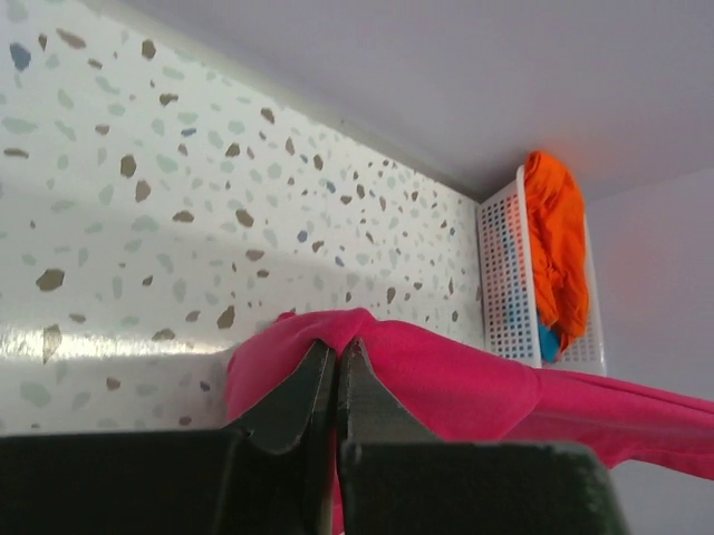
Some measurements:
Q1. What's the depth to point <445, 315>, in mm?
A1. Approximately 637 millimeters.

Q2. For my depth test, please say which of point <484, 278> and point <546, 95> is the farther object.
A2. Point <484, 278>.

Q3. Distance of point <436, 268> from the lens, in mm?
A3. Approximately 645 millimeters.

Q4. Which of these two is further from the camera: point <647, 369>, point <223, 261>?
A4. Point <647, 369>.

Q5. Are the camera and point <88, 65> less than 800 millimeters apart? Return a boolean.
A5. True

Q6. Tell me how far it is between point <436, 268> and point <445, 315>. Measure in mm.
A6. Approximately 72 millimeters.

